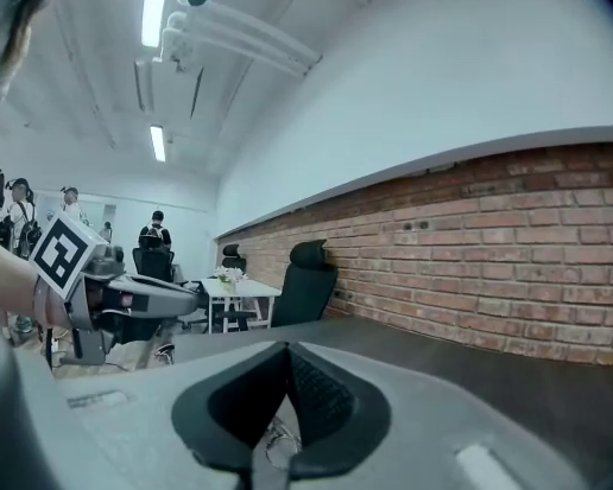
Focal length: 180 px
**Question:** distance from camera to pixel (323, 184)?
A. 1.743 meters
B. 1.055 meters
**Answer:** B.

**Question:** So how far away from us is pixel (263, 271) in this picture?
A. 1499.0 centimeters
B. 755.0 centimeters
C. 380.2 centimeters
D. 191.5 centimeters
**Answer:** D.

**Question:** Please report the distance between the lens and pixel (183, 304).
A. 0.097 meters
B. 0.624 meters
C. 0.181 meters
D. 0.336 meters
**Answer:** C.

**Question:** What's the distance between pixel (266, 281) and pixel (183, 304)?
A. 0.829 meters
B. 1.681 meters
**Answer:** B.

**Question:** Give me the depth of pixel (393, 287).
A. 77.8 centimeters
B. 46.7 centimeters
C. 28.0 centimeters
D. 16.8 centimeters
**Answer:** A.

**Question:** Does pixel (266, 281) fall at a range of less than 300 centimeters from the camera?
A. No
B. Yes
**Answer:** B.

